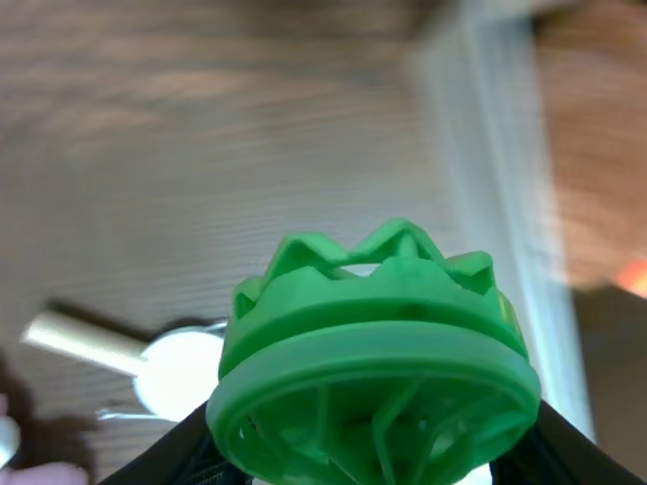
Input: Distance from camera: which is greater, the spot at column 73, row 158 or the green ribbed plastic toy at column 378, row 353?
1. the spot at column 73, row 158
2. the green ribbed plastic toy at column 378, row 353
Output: 1.
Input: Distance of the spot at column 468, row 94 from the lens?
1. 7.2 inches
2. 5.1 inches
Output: 1.
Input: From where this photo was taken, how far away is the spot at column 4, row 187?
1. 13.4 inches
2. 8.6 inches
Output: 2.
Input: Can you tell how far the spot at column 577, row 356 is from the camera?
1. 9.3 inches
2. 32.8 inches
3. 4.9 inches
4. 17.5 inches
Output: 1.
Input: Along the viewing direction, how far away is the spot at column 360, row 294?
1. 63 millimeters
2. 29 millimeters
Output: 1.
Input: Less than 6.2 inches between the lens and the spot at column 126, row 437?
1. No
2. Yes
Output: 1.
